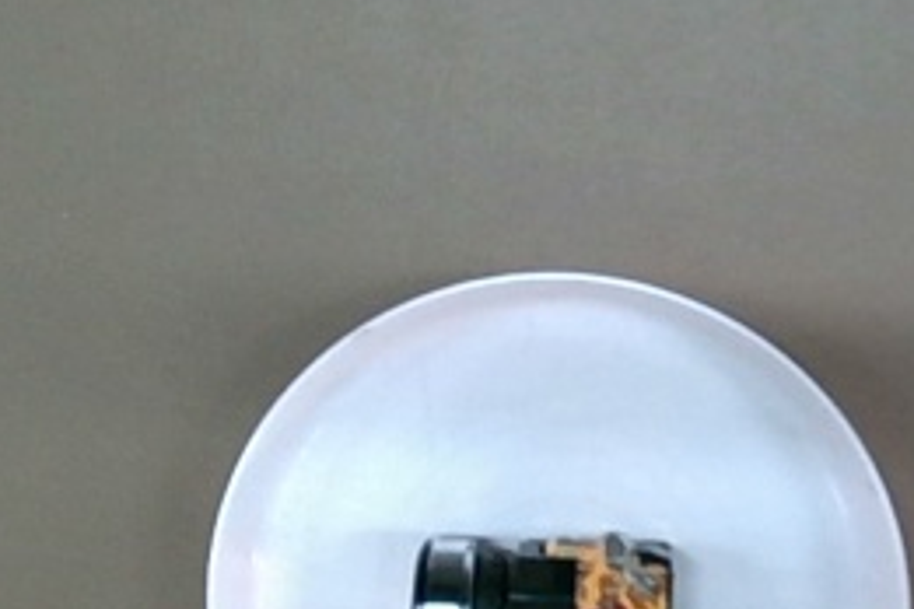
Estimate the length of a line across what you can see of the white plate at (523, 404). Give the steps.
Physical size: about 18.4 cm
Opposite edges: (208, 605), (908, 605)
Size in pixels = 908 - 208 = 700 px
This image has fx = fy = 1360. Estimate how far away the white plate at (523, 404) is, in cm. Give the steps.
Depth = focal length * physical size / size in pixels = 1360 * 18.4 / 700 = 35.7 cm
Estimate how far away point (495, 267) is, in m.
0.353
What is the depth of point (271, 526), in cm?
36.1
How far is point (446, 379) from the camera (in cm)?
35.6
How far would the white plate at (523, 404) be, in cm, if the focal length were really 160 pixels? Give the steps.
Depth = focal length * physical size / size in pixels = 160 * 18.4 / 700 = 4.2 cm
